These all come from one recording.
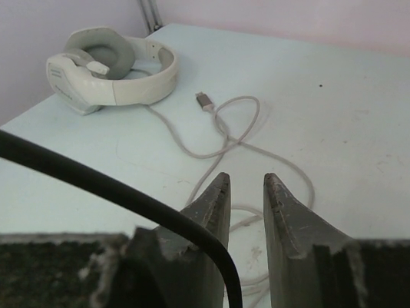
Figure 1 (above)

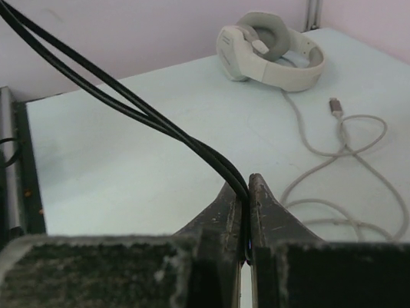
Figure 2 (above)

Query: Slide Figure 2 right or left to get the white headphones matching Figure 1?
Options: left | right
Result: left
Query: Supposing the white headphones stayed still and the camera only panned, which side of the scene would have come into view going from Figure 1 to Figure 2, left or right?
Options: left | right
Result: left
